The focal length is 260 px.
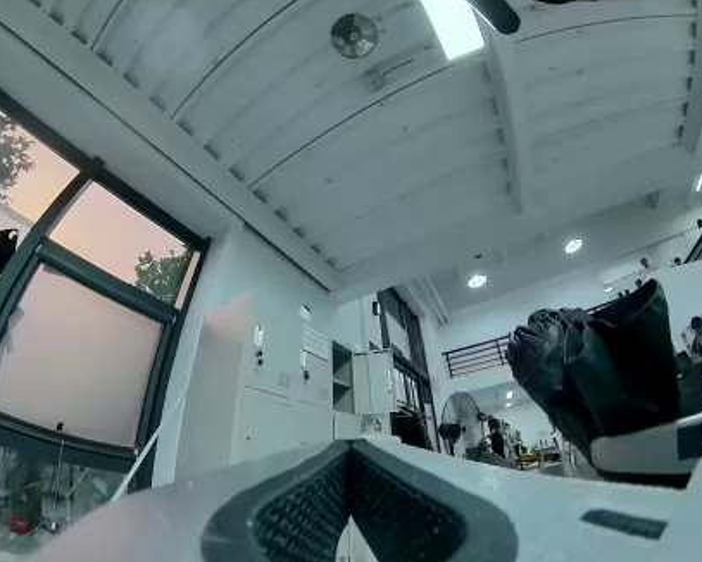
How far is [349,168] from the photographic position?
6.016ft

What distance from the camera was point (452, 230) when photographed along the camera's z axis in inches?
88.74

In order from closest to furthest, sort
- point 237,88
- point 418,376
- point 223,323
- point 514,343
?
point 514,343 < point 223,323 < point 237,88 < point 418,376

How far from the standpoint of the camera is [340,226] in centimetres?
226.3

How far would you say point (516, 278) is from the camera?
18.604ft

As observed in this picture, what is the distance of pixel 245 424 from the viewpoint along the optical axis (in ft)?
2.648

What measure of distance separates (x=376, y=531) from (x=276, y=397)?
41.35 inches

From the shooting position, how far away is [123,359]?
1.067 m

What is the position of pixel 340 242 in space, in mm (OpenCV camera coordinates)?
(-95, -361, 2406)

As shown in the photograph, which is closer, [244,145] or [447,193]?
[244,145]

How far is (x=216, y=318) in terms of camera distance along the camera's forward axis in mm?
1200

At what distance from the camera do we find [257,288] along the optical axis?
1785 millimetres

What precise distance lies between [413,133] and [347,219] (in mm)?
861

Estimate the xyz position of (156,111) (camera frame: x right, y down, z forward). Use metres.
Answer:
(-1.216, -1.124, 1.293)

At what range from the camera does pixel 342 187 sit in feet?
6.418

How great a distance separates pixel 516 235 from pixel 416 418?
2.276 m

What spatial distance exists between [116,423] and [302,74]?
212.0 centimetres

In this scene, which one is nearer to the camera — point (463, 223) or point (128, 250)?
point (128, 250)

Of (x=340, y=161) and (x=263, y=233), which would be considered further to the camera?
(x=263, y=233)

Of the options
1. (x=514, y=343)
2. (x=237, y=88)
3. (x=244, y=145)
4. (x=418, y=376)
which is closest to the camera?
(x=514, y=343)

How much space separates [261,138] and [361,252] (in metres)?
1.334

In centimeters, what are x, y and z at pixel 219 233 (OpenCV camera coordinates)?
(-97.5, -37.2, 182.5)

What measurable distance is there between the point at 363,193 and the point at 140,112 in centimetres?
163.0
